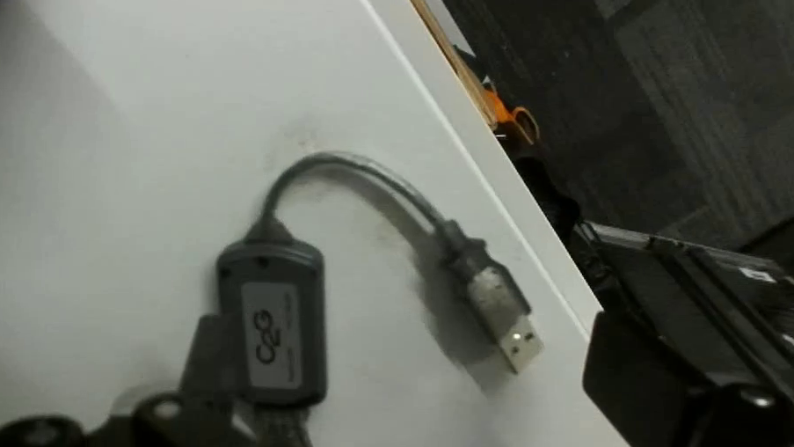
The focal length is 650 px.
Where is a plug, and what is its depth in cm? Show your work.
Location: (485, 285)
Edges: (469, 305), (511, 276)
Size in pixels = √((511 - 469)² + (305 - 276)²) = 51 px
Real size ≈ 1.5 cm
Depth = focal length × real size / size in pixels = 650 × 1.5 / 51 = 19.1 cm
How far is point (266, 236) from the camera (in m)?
0.189
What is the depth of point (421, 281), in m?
0.198
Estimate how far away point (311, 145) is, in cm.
18.3
